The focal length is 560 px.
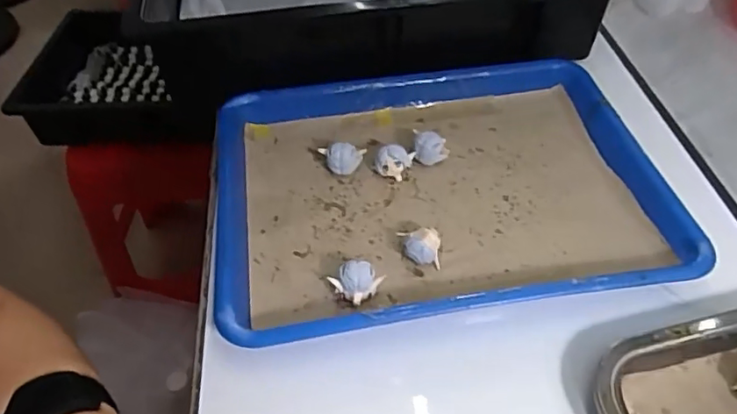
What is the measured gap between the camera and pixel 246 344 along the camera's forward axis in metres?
0.338

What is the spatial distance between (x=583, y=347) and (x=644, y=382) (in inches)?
1.55

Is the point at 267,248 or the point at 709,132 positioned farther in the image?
the point at 709,132

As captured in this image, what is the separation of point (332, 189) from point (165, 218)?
1417mm

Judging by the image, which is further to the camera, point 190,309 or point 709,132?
point 190,309

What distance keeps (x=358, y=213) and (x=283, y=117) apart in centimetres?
15.8

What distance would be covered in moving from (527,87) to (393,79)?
0.131 metres

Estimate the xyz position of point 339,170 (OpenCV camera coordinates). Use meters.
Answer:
(-0.025, -0.031, 0.471)

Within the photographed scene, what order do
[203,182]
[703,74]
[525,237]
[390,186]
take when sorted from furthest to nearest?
[203,182]
[703,74]
[390,186]
[525,237]

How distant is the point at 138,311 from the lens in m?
1.182

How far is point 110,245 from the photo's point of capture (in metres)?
1.226

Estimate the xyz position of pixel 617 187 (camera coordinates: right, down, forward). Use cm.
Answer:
(19.4, -1.5, 43.7)

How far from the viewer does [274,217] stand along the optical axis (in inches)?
17.51

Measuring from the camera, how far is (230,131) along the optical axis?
0.508m

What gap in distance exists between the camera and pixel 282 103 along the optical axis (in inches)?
21.04

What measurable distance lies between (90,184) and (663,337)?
46.19 inches

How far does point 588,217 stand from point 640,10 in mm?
335

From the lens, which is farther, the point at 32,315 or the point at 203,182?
the point at 203,182

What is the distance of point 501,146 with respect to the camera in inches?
19.44

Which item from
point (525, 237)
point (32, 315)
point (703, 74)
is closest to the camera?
point (32, 315)

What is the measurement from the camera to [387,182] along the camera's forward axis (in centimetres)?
46.8

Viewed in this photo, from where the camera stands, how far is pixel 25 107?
1.120m

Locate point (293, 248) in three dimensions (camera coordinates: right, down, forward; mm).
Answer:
(-56, 31, 419)
